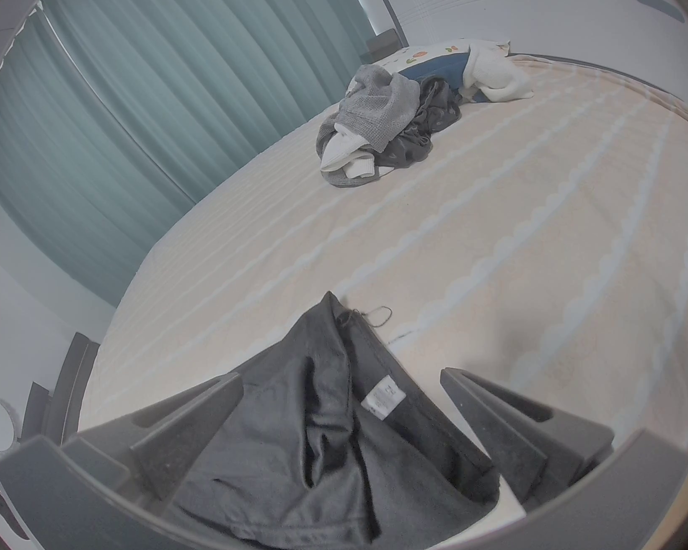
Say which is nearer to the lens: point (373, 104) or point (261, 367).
point (261, 367)
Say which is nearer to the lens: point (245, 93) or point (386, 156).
point (386, 156)
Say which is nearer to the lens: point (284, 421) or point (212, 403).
point (212, 403)
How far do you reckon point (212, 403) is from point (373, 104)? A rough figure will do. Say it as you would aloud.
thirty-five centimetres
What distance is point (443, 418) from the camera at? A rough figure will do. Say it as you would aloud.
twelve centimetres
